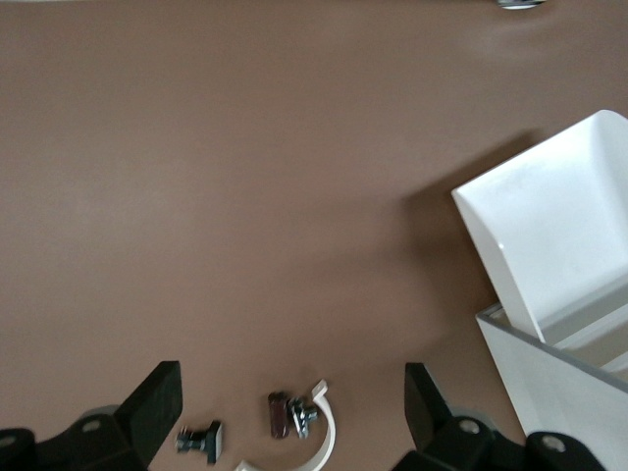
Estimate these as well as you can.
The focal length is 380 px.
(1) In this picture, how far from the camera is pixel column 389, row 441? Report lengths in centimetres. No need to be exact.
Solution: Pixel column 389, row 441 sits about 62 cm away.
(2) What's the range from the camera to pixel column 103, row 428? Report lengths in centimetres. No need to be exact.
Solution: Maybe 10 cm.
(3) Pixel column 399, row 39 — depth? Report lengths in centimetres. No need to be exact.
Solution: Close to 56 cm.
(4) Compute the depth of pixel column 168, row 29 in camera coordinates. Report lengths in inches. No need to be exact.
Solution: Estimated at 20 in.
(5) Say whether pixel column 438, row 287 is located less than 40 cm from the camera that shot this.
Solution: no
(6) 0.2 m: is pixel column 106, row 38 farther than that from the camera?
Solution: yes
